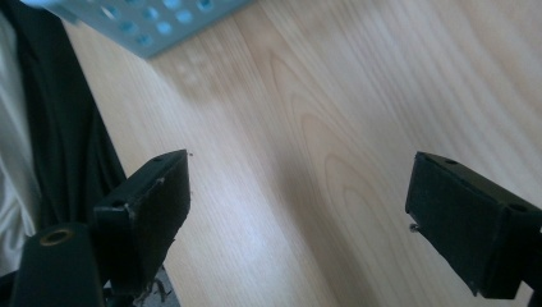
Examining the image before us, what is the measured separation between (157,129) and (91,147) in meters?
0.091

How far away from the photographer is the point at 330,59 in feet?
0.583

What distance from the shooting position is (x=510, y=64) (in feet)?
0.529

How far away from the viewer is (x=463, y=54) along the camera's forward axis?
16.6cm

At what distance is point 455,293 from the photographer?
0.503 feet

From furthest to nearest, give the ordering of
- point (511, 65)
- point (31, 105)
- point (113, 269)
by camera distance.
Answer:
1. point (31, 105)
2. point (511, 65)
3. point (113, 269)

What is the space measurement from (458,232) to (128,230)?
8.4 centimetres

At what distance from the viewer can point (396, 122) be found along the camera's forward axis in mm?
167

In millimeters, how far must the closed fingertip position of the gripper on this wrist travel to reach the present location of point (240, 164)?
73

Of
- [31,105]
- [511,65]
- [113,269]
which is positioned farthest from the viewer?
[31,105]

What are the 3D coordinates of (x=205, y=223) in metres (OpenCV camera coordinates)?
(-0.042, 0.045, 0.179)

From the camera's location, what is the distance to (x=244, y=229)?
17.5 centimetres

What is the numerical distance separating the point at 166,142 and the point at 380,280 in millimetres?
159

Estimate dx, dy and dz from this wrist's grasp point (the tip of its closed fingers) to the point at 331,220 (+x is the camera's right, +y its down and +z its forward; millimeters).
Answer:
(28, 34, 55)

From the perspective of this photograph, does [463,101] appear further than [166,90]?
No

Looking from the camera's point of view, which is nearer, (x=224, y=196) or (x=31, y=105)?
(x=224, y=196)

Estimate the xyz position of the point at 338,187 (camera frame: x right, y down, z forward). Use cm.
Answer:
(4.1, 2.1, 16.9)

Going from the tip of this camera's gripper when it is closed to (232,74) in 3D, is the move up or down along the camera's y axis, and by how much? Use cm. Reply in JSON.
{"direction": "up", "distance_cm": 5.9}

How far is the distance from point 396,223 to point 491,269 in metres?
0.100

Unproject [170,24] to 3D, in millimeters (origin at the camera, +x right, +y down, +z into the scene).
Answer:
(-63, -81, 174)

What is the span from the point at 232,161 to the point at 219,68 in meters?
0.065

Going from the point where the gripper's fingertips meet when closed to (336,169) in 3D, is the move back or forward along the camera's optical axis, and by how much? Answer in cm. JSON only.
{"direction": "forward", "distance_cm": 5.8}

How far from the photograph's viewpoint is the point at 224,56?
0.189 metres

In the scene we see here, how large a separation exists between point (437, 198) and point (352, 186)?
0.086 m

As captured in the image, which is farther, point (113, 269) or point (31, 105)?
point (31, 105)

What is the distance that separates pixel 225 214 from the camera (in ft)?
0.583

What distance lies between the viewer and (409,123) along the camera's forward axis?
6.55 inches
